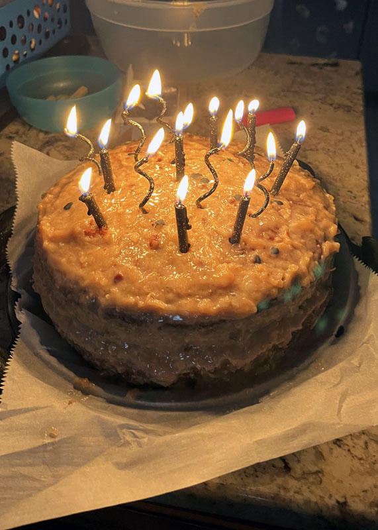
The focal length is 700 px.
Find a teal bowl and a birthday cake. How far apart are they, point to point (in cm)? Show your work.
Teal bowl: at (66, 83), depth ≈ 91.3 cm
Birthday cake: at (192, 287), depth ≈ 48.5 cm
Offset in the image plane ≈ 30.1 cm
Depth offset = 91.3 - 48.5 = 42.8 cm
Total distance = sqrt(offset in the image plane^2 + depth offset^2) = sqrt(30.1^2 + 42.8^2) = 52.3 cm
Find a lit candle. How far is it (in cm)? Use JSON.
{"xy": [215, 150], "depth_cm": 51.5}
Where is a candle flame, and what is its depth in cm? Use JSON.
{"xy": [226, 131], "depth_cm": 52.5}
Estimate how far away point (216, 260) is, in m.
0.50
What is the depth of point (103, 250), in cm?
50.8
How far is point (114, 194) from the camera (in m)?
0.55
